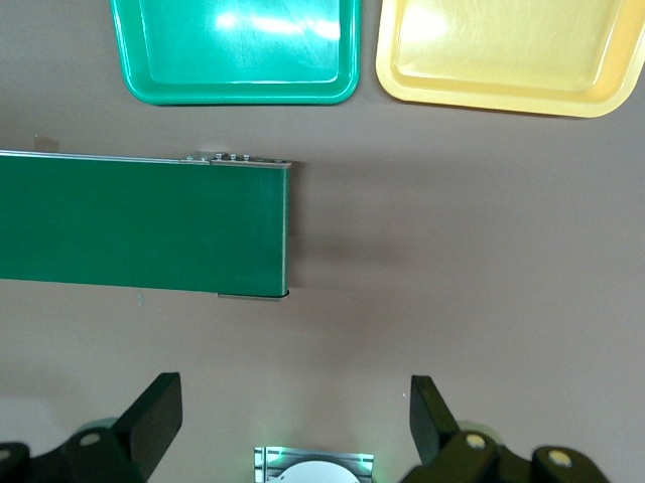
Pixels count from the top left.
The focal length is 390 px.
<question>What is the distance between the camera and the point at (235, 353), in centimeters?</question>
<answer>57.0 cm</answer>
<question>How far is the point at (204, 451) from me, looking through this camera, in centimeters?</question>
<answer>64.8 cm</answer>
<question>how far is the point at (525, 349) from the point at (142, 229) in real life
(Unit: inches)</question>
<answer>20.5 in</answer>
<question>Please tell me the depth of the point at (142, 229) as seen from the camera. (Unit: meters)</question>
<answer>0.429 m</answer>
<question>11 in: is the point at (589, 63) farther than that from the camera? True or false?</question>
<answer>true</answer>
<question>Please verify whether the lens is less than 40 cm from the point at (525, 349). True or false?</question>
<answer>false</answer>
